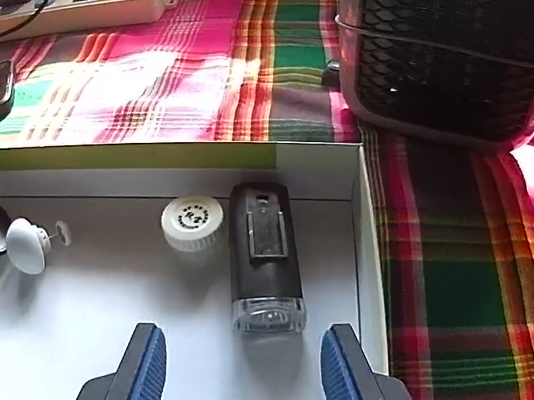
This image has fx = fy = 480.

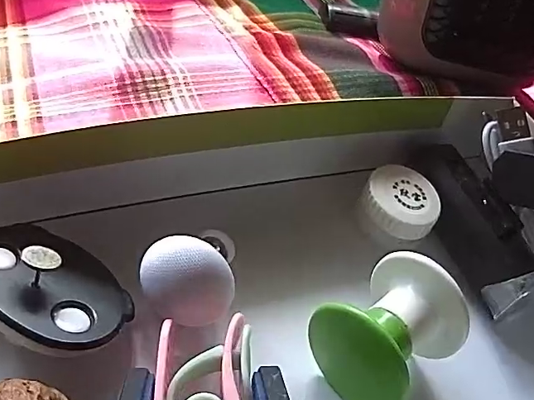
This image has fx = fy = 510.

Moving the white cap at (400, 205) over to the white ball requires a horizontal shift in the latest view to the left.
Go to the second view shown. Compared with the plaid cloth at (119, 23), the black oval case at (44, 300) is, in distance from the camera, closer.
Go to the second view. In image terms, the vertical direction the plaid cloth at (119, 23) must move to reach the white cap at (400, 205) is down.
